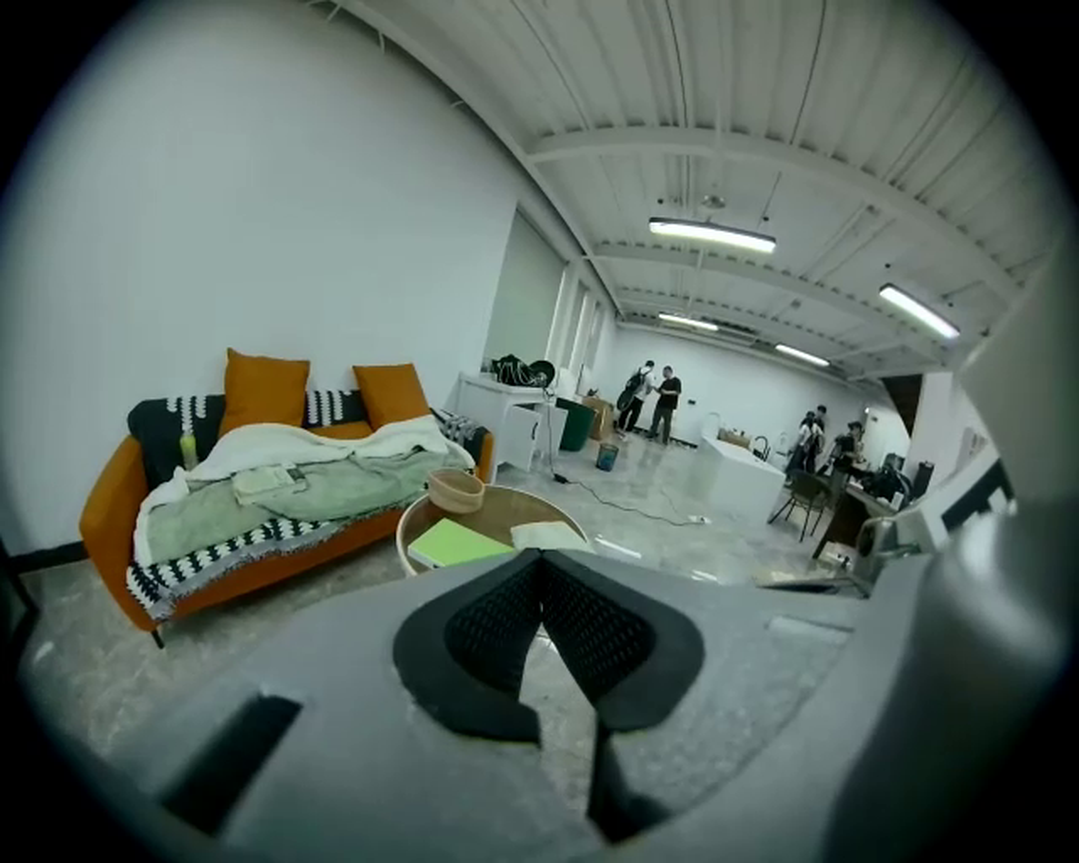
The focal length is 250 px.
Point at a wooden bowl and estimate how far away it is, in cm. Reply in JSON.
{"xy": [456, 496], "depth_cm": 77.9}
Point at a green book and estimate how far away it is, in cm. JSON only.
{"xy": [447, 543], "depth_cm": 61.7}
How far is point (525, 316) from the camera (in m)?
2.834
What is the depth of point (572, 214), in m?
2.392
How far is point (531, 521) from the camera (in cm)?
92.7
